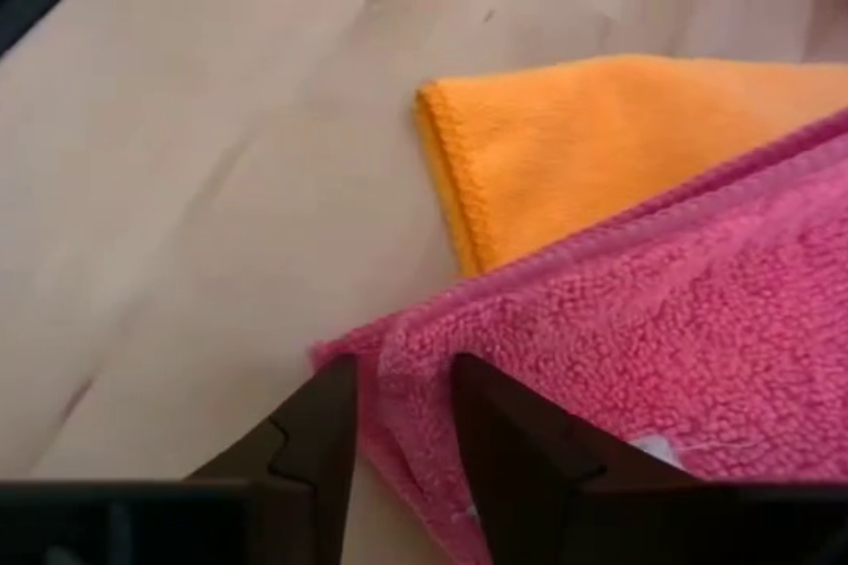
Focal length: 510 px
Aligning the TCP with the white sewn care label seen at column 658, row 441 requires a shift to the right.
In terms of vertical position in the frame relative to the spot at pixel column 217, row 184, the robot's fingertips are further down.
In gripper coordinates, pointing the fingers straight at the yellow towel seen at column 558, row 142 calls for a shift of 4.0 cm right and 4.4 cm up.
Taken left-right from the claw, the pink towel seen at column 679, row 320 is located 6.3 cm right.
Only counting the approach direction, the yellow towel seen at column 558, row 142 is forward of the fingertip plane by 4.2 cm.
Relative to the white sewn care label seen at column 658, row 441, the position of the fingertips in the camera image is higher.
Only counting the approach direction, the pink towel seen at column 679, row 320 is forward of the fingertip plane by 1.1 cm.
